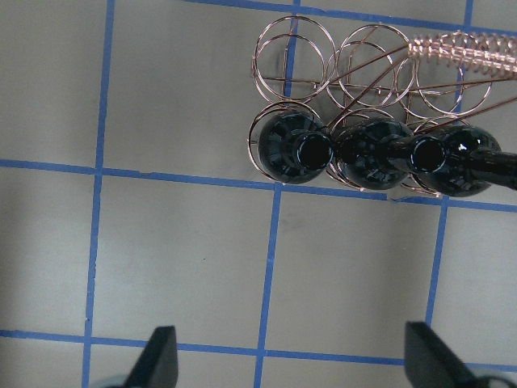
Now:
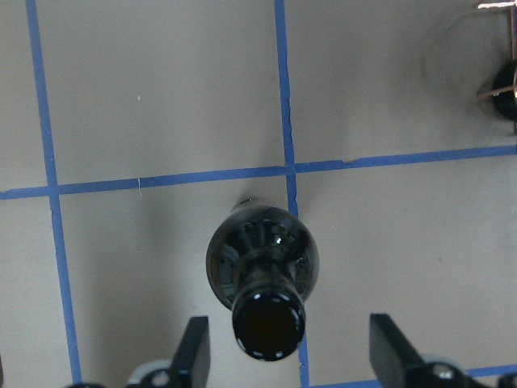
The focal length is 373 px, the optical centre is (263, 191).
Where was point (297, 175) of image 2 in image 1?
[103, 176]
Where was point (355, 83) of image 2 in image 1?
[157, 116]
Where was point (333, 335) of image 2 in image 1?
[114, 302]
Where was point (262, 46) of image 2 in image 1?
[90, 76]
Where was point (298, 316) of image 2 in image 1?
moved
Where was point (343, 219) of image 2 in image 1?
[134, 215]
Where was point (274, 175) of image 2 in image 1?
[85, 173]
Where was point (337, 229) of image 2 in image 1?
[128, 222]
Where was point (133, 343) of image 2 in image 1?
out of view
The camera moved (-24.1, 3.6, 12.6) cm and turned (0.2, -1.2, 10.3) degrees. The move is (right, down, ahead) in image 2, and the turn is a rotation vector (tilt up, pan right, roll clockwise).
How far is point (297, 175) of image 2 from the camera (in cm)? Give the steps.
Match in image 1: (103, 176)
Lens distortion: small
Corrected for the turn = (103, 176) rotated by (-0.2, 1.2, -10.3) degrees = (112, 205)
Shift in x = 112 - 297 = -185 px
Pixels from centre = 112 - 263 = -151 px
Depth = (focal length * move right - pixels from centre * move ahead) / shift = (373 * (-24.1) - (-151) * 12.6) / (-185) = (-8989.3 - (-1902.6)) / (-185) = -7086.7 / (-185) = 38.3 cm
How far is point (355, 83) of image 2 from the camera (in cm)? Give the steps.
Match in image 1: (157, 116)
Lens distortion: small
Corrected for the turn = (157, 116) rotated by (-0.2, 1.2, -10.3) degrees = (154, 137)
Shift in x = 154 - 355 = -201 px
Pixels from centre = 154 - 263 = -109 px
Depth = (focal length * move right - pixels from centre * move ahead) / shift = (373 * (-24.1) - (-109) * 12.6) / (-201) = (-8989.3 - (-1373.4)) / (-201) = -7615.9 / (-201) = 37.9 cm
